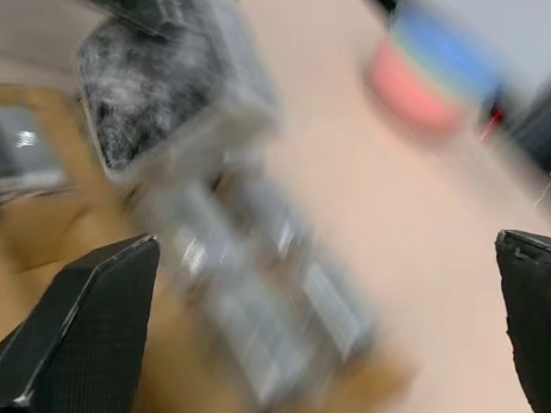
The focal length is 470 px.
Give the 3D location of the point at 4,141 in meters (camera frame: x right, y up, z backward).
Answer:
(-0.089, 0.021, -0.154)

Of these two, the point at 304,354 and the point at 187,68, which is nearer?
the point at 187,68

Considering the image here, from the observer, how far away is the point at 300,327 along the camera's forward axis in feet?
0.578

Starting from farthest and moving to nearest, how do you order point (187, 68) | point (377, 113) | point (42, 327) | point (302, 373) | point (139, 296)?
1. point (377, 113)
2. point (302, 373)
3. point (187, 68)
4. point (139, 296)
5. point (42, 327)

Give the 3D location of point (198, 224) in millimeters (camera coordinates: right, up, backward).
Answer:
(-29, -7, -174)

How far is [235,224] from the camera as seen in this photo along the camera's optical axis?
0.685 feet

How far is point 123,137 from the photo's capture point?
164 mm

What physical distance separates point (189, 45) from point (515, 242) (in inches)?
3.59

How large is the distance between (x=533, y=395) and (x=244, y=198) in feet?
0.461

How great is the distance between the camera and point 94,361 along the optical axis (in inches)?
2.76

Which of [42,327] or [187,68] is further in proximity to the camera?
[187,68]

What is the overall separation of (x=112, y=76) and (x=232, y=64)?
1.32 inches

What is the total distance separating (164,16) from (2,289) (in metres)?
0.087

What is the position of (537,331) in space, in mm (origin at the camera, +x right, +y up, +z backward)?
(47, -22, -82)

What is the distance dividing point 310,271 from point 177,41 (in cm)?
10.4

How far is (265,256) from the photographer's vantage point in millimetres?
198

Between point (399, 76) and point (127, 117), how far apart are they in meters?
0.344

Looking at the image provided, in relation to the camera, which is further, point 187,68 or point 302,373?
point 302,373

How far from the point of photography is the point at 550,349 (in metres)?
0.077

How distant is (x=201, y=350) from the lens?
0.498 feet

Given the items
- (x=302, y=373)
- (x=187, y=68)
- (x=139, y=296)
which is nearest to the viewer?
(x=139, y=296)

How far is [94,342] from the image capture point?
7.1 centimetres

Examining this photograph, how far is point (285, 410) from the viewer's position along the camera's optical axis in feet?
0.483
